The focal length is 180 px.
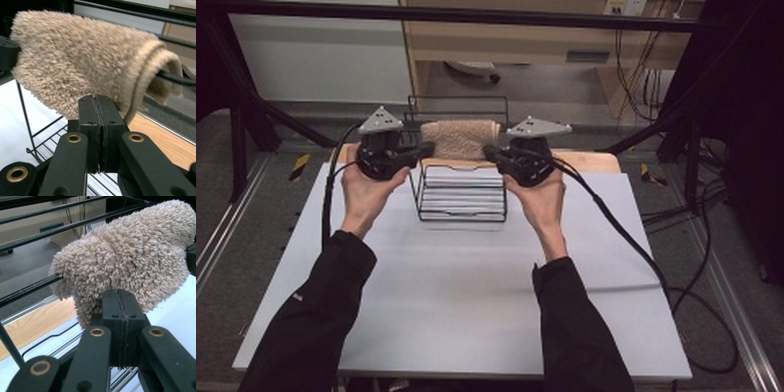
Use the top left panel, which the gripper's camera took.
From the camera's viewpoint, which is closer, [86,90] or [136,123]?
[86,90]

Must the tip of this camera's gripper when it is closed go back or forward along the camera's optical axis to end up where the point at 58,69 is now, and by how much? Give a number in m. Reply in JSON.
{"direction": "forward", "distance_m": 0.025}

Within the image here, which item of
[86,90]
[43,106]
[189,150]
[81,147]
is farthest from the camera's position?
[43,106]

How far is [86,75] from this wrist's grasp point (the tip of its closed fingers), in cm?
2.4

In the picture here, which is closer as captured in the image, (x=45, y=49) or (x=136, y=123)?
(x=45, y=49)

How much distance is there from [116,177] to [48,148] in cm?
14.3

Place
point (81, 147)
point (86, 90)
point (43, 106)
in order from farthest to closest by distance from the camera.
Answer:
point (43, 106) > point (86, 90) > point (81, 147)

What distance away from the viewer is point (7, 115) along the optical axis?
0.419 m

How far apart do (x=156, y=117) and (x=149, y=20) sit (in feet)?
2.225

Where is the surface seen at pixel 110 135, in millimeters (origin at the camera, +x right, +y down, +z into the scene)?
(5, 16, 78)

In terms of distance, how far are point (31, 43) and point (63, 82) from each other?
4.3cm

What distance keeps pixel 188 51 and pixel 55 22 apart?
1303 mm

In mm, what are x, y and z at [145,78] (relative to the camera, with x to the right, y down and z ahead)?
(28, -12, 112)

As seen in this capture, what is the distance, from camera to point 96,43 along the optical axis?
12.2 cm

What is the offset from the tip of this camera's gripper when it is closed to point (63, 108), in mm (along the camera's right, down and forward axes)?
(-23, 2, 24)

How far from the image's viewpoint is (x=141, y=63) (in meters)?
0.110

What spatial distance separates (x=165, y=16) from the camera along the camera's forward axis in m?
0.902

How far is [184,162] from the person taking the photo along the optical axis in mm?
386

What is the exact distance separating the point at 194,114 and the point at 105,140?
4.846 feet

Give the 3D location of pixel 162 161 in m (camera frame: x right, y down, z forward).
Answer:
(0.020, 0.020, 0.058)

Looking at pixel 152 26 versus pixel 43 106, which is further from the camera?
pixel 152 26

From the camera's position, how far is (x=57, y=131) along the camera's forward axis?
387 mm

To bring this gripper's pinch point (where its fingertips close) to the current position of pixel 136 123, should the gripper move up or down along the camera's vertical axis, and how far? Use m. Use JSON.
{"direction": "down", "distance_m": 0.058}

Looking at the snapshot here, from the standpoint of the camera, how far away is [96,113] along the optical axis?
0.090 meters

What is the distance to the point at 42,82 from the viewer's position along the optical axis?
5.63 inches

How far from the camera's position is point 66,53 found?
13.3cm

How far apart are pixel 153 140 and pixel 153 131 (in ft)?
0.095
